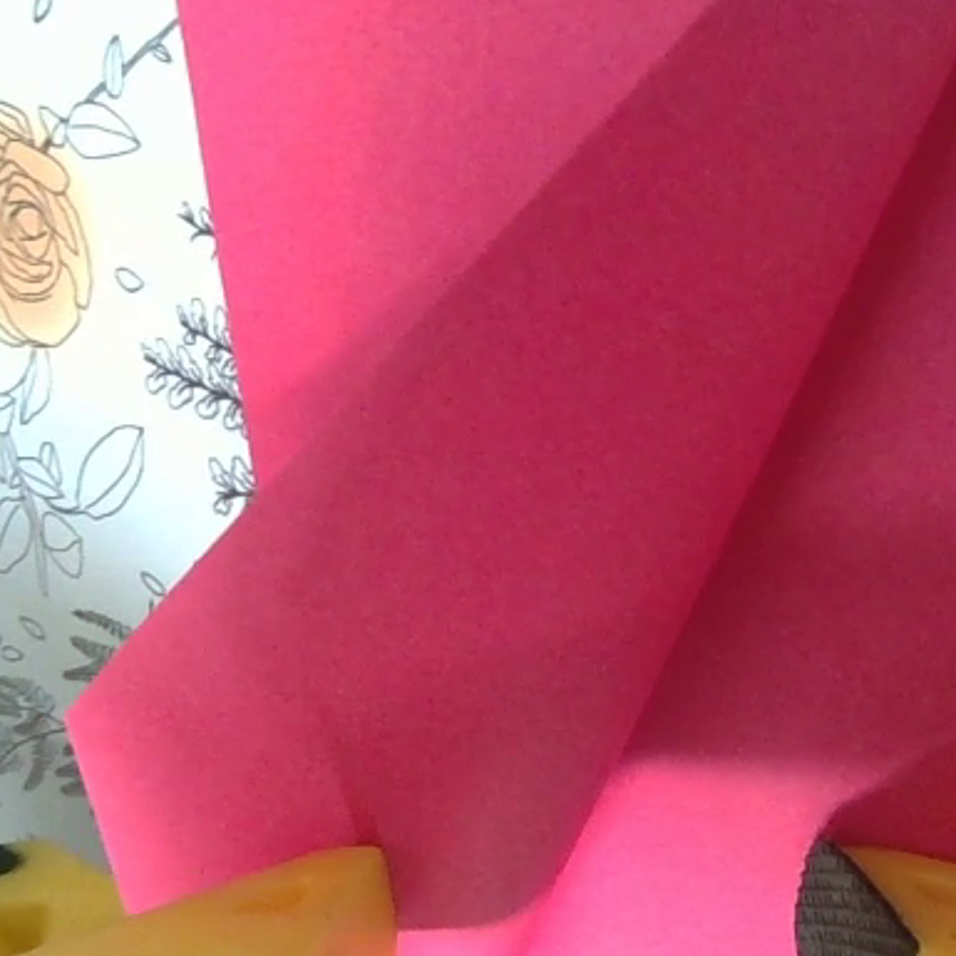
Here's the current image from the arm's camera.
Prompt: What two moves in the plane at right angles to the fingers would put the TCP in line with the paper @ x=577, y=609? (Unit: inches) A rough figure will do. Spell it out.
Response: left: zero inches, up: one inch

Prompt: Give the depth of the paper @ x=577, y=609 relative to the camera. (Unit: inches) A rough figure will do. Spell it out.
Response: three inches

